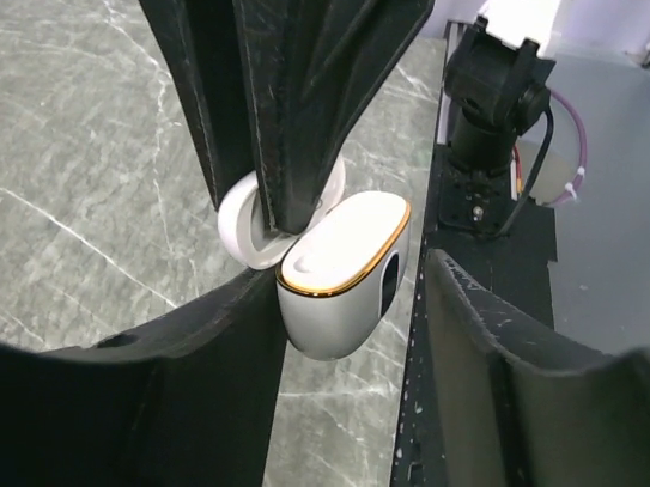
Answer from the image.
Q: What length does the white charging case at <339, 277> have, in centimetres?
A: 5.0 centimetres
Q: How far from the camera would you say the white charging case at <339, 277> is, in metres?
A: 0.111 metres
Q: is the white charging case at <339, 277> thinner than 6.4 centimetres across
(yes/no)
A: yes
